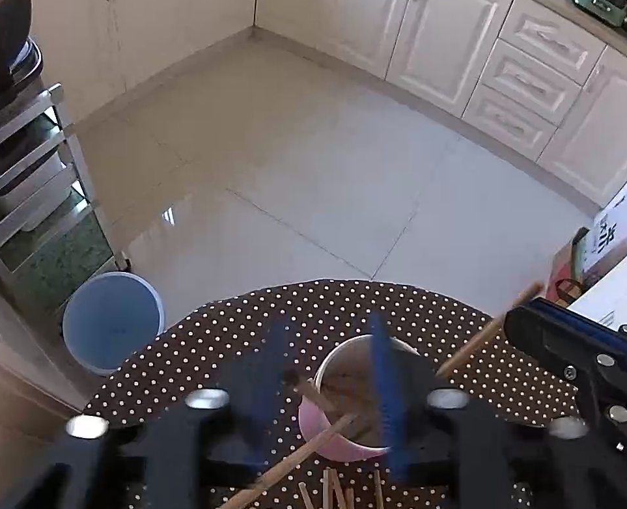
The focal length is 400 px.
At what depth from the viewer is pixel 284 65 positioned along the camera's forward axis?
1.824m

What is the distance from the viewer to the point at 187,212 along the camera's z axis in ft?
4.197

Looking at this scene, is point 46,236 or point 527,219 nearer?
point 46,236

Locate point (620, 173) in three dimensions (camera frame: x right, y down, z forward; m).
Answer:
(1.338, -0.326, 1.350)

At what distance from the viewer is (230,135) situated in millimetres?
1503

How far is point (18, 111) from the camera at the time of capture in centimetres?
54.6

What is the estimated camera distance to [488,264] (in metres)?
1.334

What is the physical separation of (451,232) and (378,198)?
0.957 feet

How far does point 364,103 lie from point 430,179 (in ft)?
1.661

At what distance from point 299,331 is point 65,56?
137.8 cm

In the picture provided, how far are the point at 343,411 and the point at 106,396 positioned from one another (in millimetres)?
217

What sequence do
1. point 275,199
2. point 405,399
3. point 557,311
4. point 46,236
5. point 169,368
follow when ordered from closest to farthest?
point 405,399, point 557,311, point 169,368, point 46,236, point 275,199

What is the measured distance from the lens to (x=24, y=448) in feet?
1.074

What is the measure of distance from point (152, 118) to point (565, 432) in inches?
67.20

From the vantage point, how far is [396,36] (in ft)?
5.164

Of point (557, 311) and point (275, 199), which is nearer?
point (557, 311)

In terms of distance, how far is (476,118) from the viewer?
5.365ft

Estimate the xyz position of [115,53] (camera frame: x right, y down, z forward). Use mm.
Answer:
(-794, -774, 1305)

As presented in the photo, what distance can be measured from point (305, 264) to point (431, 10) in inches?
45.72

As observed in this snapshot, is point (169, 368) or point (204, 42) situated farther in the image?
point (204, 42)

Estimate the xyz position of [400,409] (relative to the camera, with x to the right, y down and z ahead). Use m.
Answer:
(0.020, 0.037, 0.089)

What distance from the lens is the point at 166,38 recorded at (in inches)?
58.31

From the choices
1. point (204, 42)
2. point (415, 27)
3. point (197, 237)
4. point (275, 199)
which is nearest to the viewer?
point (197, 237)
